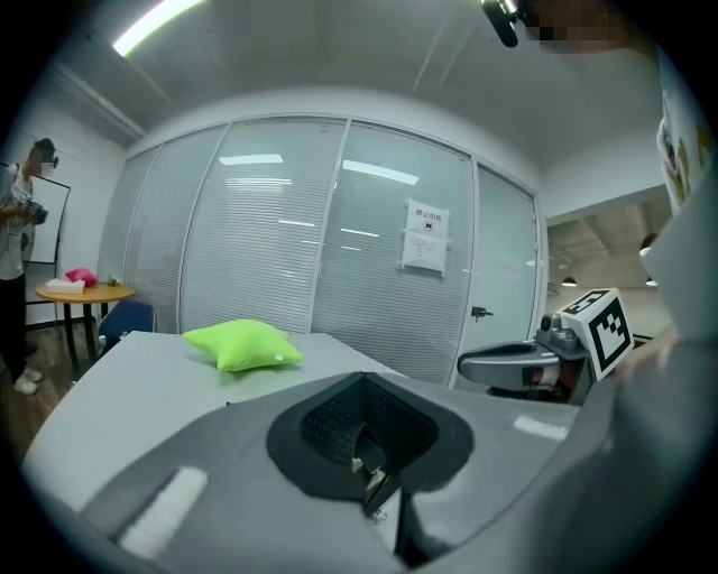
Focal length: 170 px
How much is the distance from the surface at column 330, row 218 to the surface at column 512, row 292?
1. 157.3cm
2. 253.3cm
1

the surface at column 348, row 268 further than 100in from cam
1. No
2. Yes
1

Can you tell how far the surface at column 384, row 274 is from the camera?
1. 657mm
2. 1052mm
2

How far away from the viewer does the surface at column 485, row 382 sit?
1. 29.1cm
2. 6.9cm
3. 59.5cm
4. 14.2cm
4

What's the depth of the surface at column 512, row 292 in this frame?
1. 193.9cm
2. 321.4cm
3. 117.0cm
3

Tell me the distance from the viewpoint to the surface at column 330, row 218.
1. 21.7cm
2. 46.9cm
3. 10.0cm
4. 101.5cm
4

